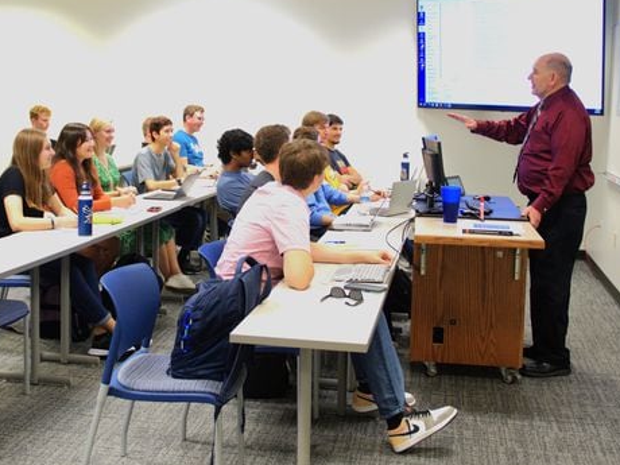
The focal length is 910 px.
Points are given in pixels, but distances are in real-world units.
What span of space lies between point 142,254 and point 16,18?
4.52 metres

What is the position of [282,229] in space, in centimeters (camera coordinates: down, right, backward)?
(-1, -10, -334)

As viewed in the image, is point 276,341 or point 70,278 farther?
point 70,278

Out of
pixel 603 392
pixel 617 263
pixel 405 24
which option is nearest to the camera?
pixel 603 392

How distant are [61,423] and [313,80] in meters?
5.68

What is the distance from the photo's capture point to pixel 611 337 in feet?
18.5

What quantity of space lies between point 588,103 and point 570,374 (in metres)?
3.23

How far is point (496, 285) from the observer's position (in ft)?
15.0

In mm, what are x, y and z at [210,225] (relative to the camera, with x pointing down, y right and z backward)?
(-59, -858, -7827)

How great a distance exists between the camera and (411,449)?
12.3 feet

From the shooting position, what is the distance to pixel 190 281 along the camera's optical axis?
6.83 meters

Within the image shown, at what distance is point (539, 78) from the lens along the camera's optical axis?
15.9ft

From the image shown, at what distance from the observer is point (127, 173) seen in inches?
312

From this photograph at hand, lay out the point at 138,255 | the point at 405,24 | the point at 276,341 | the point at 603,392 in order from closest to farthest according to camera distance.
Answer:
the point at 276,341 → the point at 603,392 → the point at 138,255 → the point at 405,24

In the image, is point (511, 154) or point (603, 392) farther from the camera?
point (511, 154)

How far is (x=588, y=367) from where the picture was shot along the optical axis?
4984mm

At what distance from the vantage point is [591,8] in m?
7.27

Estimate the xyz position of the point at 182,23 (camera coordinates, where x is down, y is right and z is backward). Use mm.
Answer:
(-2098, -1280, -9063)

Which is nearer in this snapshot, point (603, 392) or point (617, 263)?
point (603, 392)

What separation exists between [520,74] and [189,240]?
3.19 m

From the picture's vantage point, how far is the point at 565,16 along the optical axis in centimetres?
745

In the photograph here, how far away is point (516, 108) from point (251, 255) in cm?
500

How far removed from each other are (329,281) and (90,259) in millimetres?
2015
